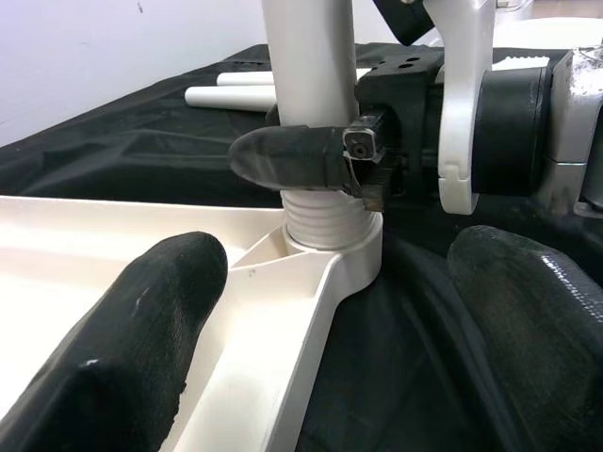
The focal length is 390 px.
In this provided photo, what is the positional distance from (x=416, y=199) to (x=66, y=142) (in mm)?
395

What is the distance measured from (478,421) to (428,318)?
0.052 metres

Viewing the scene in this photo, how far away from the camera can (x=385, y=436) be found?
0.153 meters

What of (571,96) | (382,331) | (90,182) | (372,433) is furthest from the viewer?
(90,182)

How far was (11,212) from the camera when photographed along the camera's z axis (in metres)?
0.289

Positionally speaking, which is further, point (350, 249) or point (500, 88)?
point (350, 249)

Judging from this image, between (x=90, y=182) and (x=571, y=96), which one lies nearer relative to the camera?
(x=571, y=96)

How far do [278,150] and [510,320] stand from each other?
11.6cm

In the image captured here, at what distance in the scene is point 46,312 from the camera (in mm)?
230

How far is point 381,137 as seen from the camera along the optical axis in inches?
5.47

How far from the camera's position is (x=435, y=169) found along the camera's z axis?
0.143 metres

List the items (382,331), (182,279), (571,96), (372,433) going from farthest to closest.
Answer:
(382,331), (372,433), (571,96), (182,279)

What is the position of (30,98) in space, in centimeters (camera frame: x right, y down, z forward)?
(-34.6, -15.8, 47.2)

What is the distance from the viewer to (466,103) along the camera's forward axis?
127mm

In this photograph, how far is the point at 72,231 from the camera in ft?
0.897

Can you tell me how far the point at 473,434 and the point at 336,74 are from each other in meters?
0.159

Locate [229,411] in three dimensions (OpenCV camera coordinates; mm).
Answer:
(-33, 80, 162)

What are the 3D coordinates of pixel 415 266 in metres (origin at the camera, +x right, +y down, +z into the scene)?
(0.063, 0.025, 0.221)

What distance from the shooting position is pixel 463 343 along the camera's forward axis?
179 mm

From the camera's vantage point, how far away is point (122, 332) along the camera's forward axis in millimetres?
59

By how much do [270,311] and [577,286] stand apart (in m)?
0.157

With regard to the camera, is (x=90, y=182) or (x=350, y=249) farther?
(x=90, y=182)

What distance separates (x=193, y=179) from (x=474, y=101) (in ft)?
0.777
